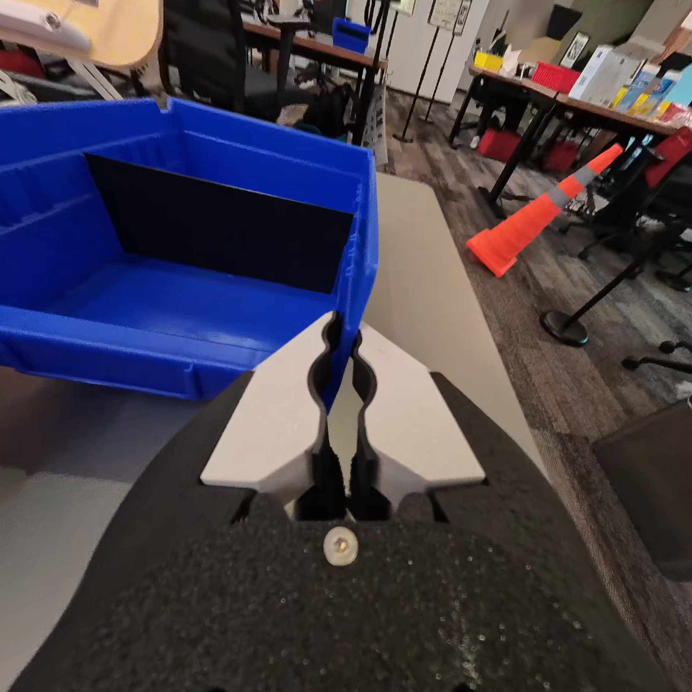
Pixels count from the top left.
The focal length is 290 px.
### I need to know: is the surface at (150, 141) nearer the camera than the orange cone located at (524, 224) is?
Yes.

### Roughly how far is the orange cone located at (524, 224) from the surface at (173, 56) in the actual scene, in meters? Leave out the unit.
1.885

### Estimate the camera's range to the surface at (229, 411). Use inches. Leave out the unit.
3.2

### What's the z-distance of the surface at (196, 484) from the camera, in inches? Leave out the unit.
2.5

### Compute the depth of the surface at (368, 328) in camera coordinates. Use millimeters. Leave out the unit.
119

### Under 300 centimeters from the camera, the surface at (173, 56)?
Yes.

